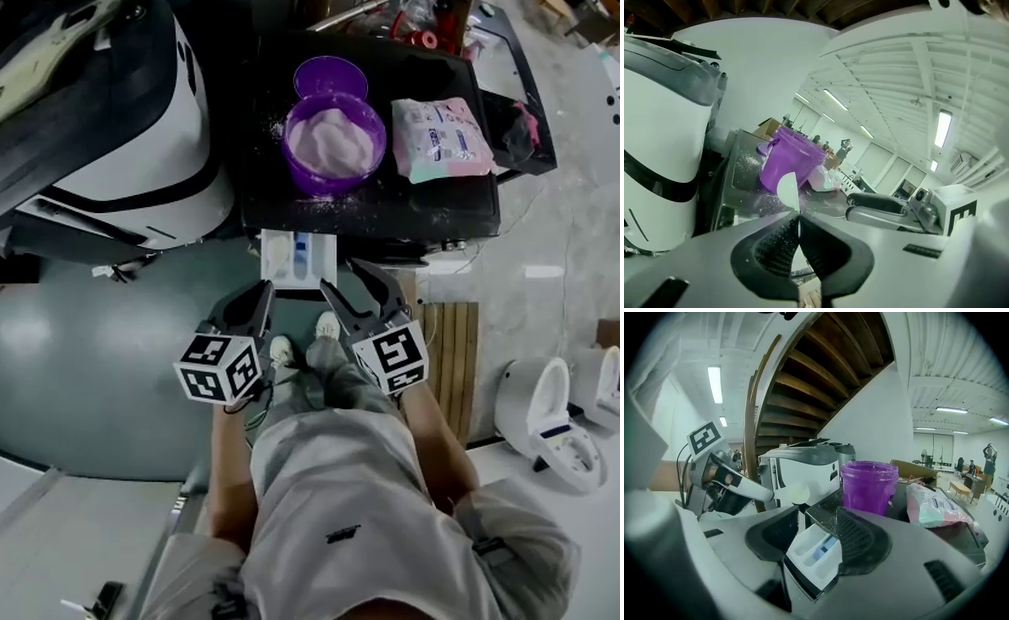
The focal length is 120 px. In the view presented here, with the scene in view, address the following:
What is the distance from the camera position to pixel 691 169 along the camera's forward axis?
0.894ft

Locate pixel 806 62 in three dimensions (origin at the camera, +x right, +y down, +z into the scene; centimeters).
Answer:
(-8.7, -124.6, 136.7)

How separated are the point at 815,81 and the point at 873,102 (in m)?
2.08

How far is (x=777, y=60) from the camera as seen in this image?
3.787 ft

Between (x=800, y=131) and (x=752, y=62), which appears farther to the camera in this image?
(x=800, y=131)

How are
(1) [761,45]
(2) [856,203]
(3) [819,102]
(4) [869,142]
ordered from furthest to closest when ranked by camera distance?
(4) [869,142], (3) [819,102], (1) [761,45], (2) [856,203]

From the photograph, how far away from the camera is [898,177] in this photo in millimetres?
4909

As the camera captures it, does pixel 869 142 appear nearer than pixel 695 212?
No

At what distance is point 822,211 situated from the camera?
0.37 m

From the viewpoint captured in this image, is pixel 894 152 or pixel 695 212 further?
pixel 894 152

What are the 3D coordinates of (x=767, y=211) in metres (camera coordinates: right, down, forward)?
(-0.107, 0.131, 0.236)

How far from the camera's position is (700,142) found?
0.30 metres

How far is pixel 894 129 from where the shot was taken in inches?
144.18

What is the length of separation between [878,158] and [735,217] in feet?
20.52

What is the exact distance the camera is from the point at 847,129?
5932 mm

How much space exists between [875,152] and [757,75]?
19.359ft

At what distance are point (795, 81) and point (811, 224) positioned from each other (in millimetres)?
1725

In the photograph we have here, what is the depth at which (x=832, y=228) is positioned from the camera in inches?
3.06

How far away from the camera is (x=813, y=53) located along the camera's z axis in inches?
52.40

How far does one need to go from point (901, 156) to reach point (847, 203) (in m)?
5.96

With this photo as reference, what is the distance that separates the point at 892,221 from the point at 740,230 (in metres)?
0.16

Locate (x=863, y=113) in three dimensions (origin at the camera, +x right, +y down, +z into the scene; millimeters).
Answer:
(1711, -1435, 4029)

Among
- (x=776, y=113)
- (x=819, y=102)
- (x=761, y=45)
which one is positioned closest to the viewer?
(x=761, y=45)
